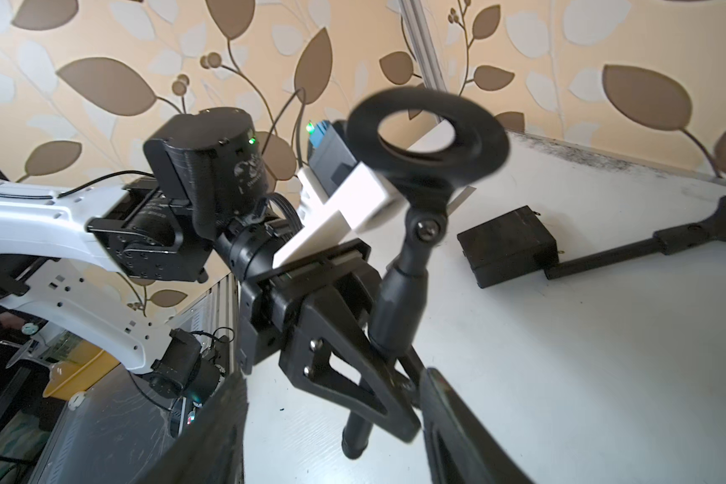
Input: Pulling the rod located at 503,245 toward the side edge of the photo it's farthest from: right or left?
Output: Left.
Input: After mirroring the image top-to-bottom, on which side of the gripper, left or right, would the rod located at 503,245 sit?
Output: Right.
